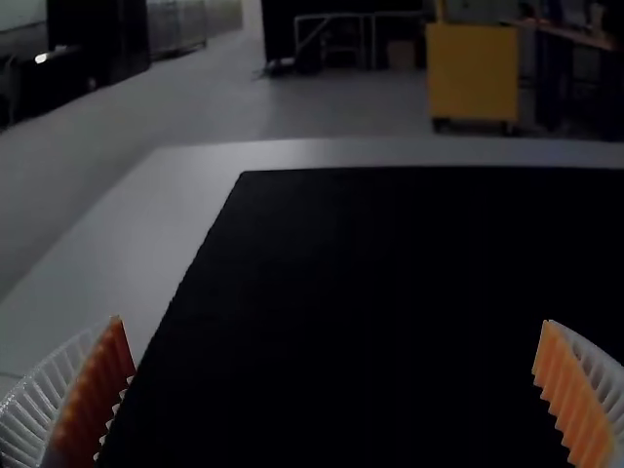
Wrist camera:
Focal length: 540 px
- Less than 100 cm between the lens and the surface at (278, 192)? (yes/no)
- Yes.
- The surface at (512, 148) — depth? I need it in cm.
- 104.5 cm.
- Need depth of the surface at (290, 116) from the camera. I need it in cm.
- 476.7 cm.
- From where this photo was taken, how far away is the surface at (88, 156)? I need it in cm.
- 415.5 cm.
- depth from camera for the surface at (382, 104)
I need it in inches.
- 198.6 in.
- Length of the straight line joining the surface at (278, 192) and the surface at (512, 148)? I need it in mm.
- 523 mm.
